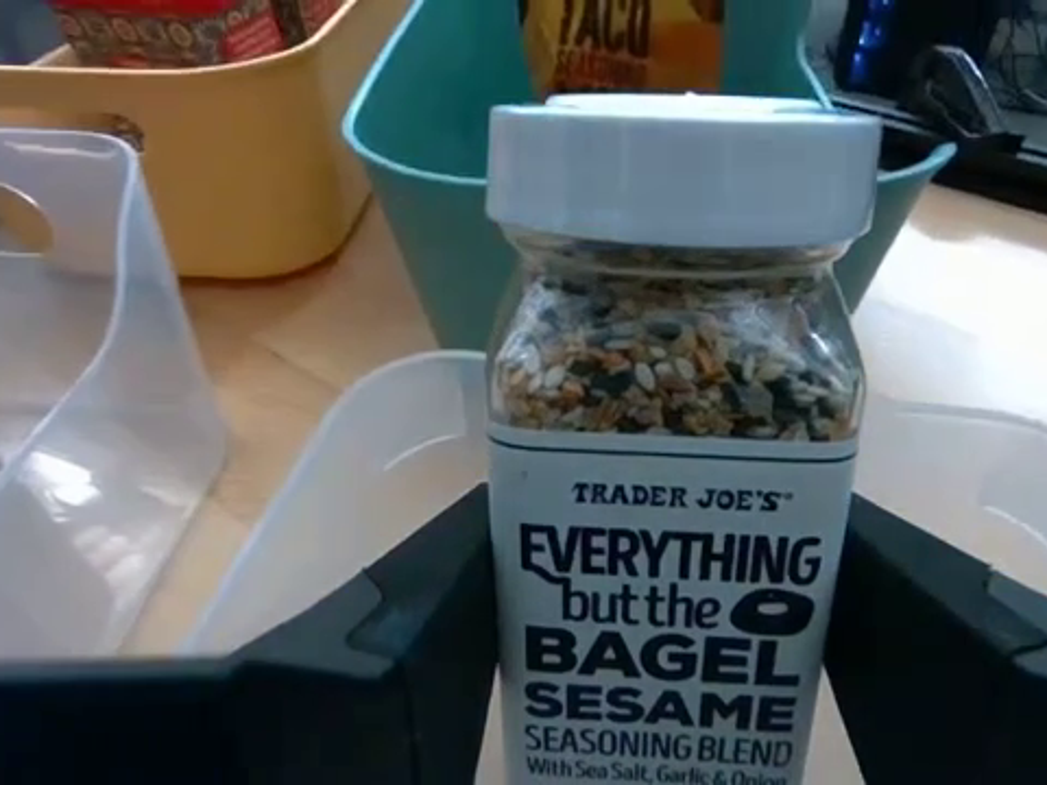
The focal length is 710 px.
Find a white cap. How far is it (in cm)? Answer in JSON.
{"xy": [644, 171], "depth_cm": 6.5}
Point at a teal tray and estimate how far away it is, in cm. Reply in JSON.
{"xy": [450, 73], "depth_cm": 25.9}
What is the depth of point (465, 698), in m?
0.070
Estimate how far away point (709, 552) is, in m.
0.077
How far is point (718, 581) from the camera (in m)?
0.078
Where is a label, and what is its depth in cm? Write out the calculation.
Location: (668, 535)
Endpoints: (500, 604), (827, 620)
Apparent size = sqrt((827 - 500)^2 + (620 - 604)^2) = 327 px
Actual size ≈ 3.7 cm
Distance from the camera = focal length * actual size / apparent size = 710 * 3.7 / 327 = 8.0 cm
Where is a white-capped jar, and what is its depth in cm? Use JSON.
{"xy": [681, 203], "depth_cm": 6.5}
